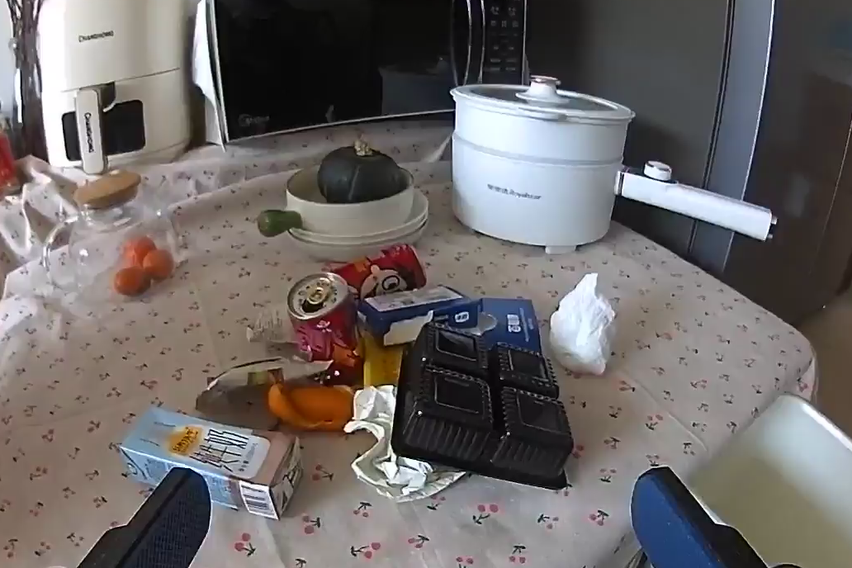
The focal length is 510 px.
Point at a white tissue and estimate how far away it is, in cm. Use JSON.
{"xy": [584, 319], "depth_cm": 39.4}
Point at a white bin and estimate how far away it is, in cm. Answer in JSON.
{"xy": [790, 483], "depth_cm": 45.7}
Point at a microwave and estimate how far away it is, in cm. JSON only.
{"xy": [354, 32], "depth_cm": 58.0}
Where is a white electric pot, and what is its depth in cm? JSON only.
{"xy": [537, 155], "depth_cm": 53.0}
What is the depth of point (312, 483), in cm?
32.4
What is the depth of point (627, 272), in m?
0.569
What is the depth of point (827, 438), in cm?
40.8
